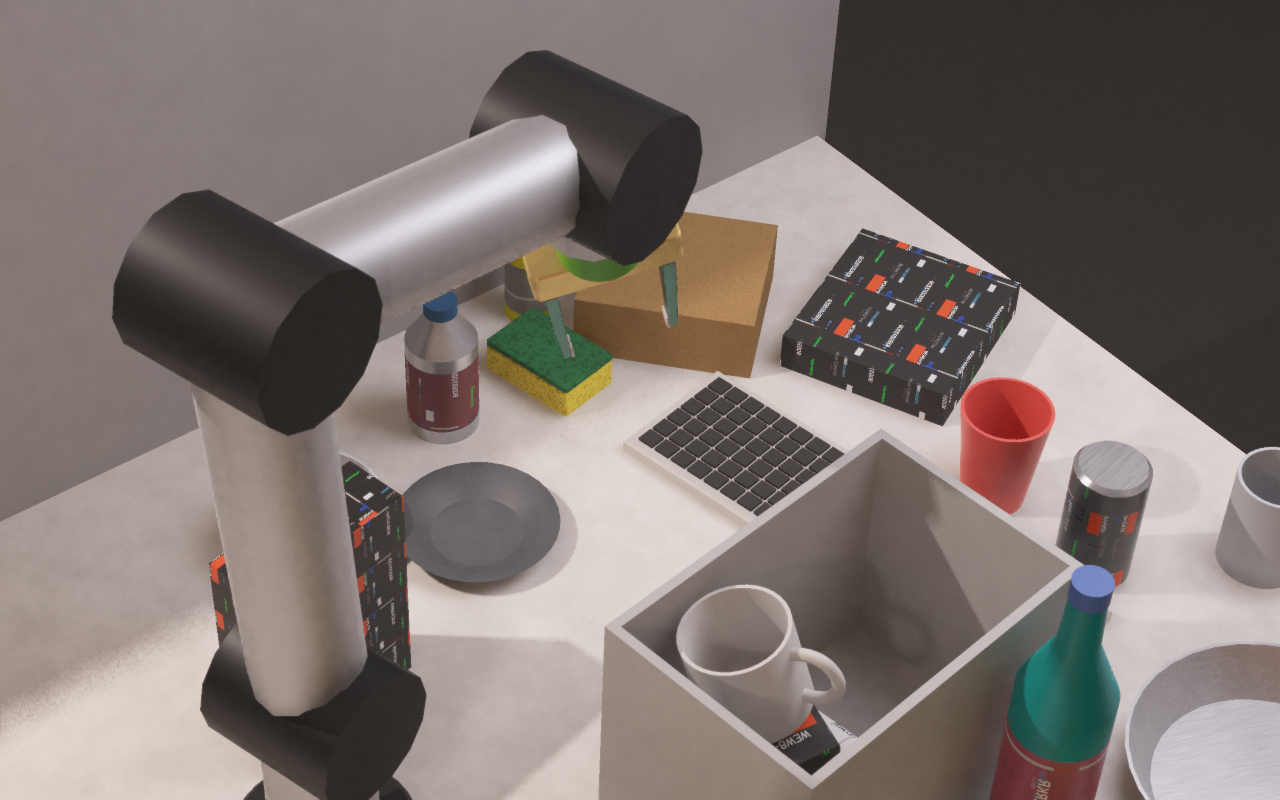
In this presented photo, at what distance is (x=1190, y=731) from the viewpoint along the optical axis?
197.6 centimetres

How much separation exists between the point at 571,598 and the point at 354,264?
65.8cm

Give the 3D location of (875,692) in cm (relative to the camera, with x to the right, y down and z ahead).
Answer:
(19.1, 23.8, 199.6)

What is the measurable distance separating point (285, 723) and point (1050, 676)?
53.6 centimetres

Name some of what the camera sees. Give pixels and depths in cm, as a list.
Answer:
- box (900, 326): 227.2 cm
- mug (744, 642): 184.7 cm

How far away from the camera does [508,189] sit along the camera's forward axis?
1.547 meters

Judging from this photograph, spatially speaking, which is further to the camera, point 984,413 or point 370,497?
point 984,413

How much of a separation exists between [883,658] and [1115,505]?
0.228 meters

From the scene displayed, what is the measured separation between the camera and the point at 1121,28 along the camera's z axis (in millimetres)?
3856

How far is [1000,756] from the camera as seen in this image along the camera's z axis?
1817 millimetres

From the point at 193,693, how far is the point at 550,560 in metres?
0.323

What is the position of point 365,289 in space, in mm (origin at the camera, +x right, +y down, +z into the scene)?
(-162, -65, 1446)

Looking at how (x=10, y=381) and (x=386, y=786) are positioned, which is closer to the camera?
(x=386, y=786)

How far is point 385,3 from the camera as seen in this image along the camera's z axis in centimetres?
205.0

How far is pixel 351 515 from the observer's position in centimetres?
184.8

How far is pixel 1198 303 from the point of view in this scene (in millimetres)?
3375

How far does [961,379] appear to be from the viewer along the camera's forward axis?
87.97 inches

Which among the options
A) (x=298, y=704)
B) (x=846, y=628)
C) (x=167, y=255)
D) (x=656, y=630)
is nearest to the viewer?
(x=167, y=255)
